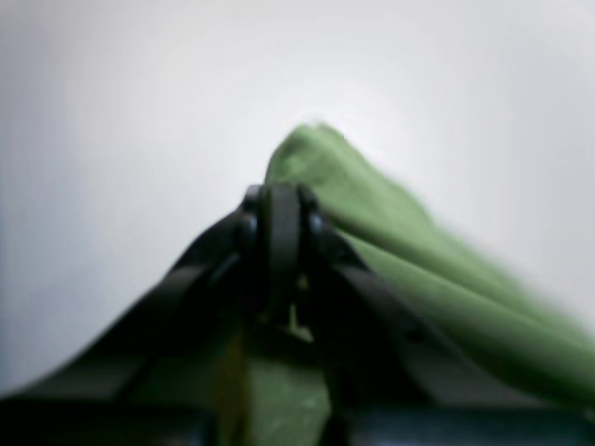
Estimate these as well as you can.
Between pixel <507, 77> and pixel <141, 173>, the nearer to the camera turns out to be pixel <141, 173>.
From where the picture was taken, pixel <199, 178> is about 17.5 cm away.
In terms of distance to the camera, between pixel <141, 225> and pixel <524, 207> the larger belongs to pixel <524, 207>.
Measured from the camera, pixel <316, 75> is 20.6 cm away.
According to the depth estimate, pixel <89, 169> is 16.6 cm from the camera.
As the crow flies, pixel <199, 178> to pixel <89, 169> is 5.7 cm.
